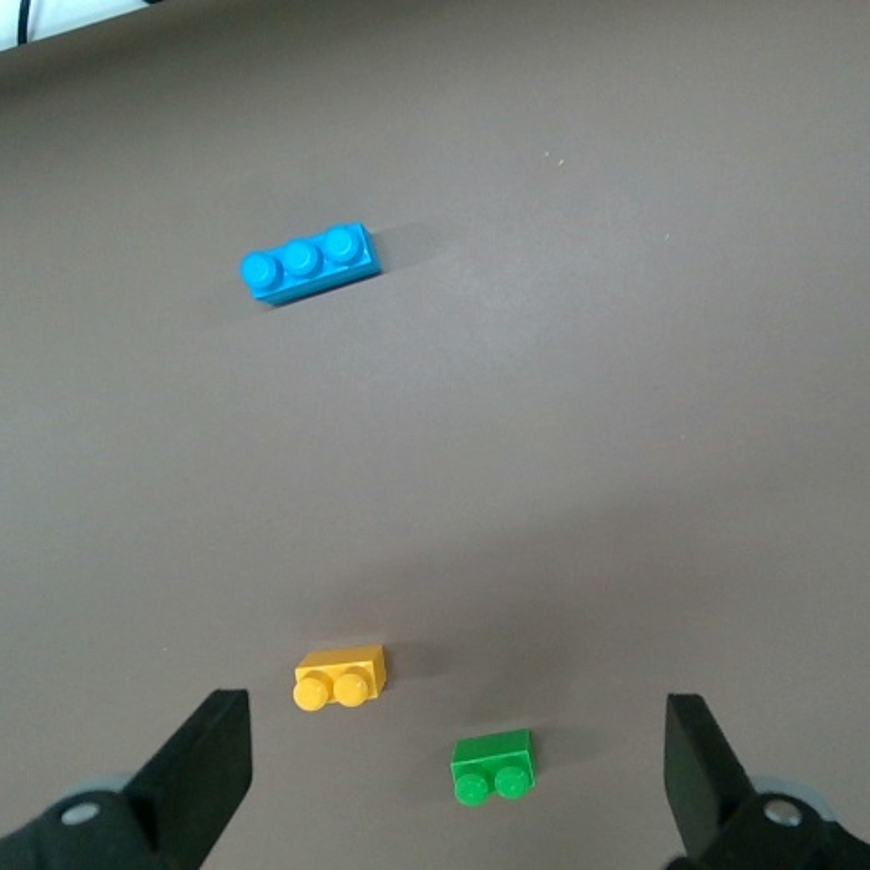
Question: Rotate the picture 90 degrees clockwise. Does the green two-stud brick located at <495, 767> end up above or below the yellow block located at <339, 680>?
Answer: below

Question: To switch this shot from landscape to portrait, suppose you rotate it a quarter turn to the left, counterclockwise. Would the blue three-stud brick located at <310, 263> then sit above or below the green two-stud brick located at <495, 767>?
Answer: below

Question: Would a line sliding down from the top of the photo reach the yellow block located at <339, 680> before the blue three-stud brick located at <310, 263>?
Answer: no

